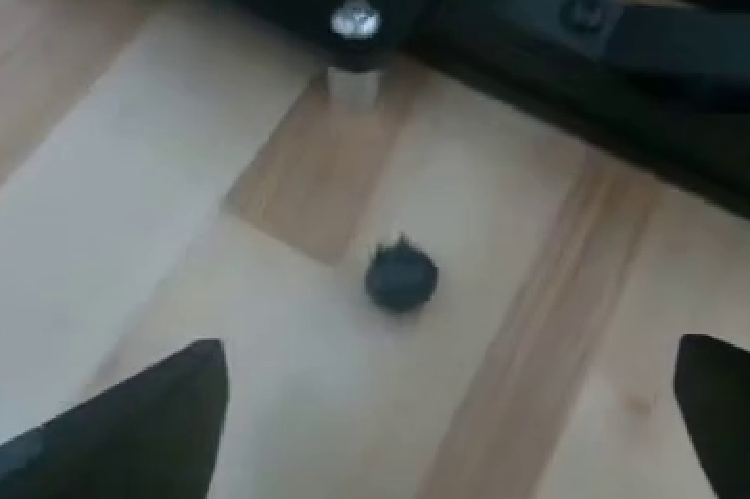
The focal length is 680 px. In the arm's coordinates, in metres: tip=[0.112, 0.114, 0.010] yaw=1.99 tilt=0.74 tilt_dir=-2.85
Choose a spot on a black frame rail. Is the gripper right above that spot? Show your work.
Black frame rail: pixel (700, 65)
Where the gripper would land: (425, 390)
Gap right in the picture ≈ 0.049 m
Gap up in the picture ≈ 0.056 m
Picture right, in the arm's axes = (cos(yaw), sin(yaw)) = (cos(1.99), sin(1.99)) = (-0.407, 0.913)
Picture up, in the arm's axes = (-sin(yaw), cos(yaw)) = (-0.913, -0.407)
Move = gap right × picture right + gap up × picture up = 0.049 × (-0.407, 0.913) + 0.056 × (-0.913, -0.407) = (-0.071, 0.022) m
Target = tip + move = (0.112, 0.114) + (-0.071, 0.022) = (0.041, 0.136) m
Distance to move = √((-0.071)² + 0.022²) = 0.074 m
Lined up (within 0.02 m)? 0.074 ≥ 0.02, so no
